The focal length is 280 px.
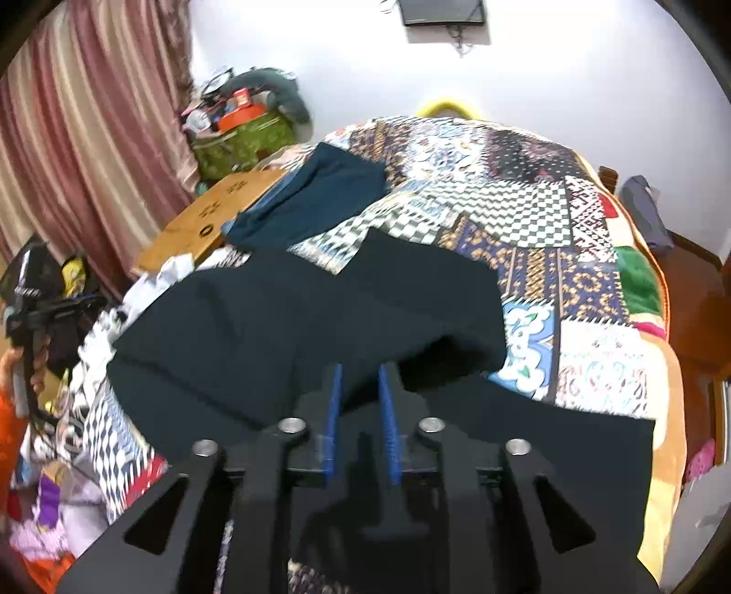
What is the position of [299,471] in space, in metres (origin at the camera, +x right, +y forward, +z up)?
(-0.015, 0.063, -0.043)

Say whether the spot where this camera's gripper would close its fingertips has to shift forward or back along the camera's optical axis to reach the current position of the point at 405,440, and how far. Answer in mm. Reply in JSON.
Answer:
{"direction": "back", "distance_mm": 56}

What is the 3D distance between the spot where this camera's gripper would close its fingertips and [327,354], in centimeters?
7.9

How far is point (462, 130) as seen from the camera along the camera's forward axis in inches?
23.98

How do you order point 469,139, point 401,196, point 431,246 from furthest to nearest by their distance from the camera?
point 469,139, point 401,196, point 431,246

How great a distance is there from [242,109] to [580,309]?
170.9cm

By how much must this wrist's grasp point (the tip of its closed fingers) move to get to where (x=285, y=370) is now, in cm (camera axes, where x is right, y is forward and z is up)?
(-5.4, 7.3, -1.4)

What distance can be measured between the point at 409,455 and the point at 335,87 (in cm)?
178.0

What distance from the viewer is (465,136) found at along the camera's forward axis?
594 millimetres

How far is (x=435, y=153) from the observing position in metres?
0.605

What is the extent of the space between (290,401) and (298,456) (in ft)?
0.414

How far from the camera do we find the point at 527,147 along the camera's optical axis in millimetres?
488

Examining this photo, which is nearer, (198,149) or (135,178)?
(135,178)

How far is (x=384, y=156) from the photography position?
0.653 m

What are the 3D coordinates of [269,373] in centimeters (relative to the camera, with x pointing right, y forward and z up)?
(-6.5, 20.0, -5.2)

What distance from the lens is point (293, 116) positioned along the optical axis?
56.70 inches

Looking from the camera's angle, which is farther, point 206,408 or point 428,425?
point 206,408

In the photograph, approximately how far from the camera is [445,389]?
0.202 meters

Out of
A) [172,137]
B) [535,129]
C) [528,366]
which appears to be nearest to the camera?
[528,366]

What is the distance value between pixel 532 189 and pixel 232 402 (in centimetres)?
59.0

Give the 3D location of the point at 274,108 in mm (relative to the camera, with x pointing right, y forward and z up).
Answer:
(-495, 1361, 1173)

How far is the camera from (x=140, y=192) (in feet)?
3.966

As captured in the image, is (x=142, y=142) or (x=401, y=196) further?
(x=142, y=142)

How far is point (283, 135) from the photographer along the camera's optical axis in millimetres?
1513

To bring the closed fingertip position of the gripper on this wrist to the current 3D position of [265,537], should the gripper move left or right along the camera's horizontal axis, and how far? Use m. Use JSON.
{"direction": "left", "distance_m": 0.019}

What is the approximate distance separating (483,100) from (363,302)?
1433 mm

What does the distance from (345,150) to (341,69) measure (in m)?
1.129
